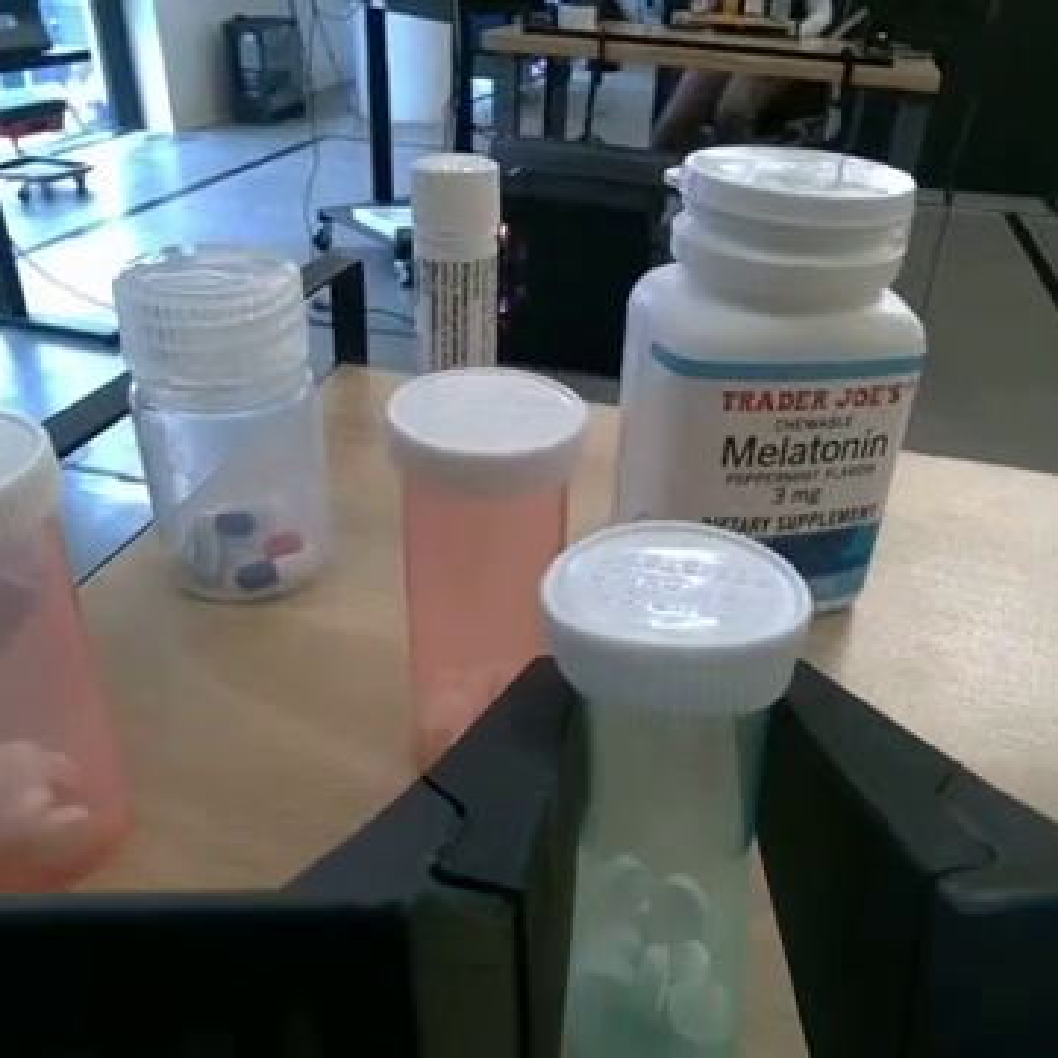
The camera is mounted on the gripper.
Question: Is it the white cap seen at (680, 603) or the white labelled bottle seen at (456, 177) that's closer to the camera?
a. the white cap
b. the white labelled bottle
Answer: a

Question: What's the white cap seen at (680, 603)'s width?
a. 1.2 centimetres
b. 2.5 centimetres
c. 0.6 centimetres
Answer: b

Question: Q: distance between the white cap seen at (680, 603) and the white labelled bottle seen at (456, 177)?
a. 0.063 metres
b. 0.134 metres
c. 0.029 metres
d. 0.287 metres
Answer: b

